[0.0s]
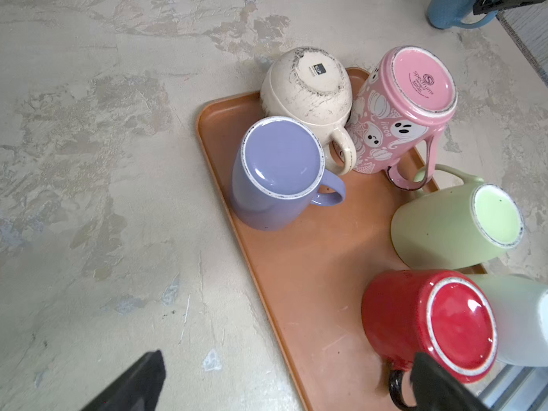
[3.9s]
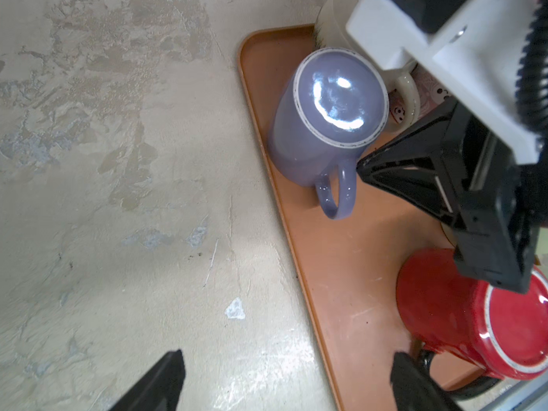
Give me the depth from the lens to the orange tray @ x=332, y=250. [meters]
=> 0.255 m.
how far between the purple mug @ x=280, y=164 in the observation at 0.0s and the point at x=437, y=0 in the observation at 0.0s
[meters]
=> 0.445 m.
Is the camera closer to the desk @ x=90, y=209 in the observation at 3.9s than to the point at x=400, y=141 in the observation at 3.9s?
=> No.
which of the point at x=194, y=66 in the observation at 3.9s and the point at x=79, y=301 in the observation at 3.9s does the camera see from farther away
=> The point at x=194, y=66 in the observation at 3.9s.
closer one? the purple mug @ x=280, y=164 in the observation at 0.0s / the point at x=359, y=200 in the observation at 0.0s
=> The purple mug @ x=280, y=164 in the observation at 0.0s.
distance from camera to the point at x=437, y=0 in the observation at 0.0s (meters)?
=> 0.414 m.
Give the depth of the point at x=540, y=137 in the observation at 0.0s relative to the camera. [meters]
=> 0.433 m.
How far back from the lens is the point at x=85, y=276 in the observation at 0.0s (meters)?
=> 0.251 m.
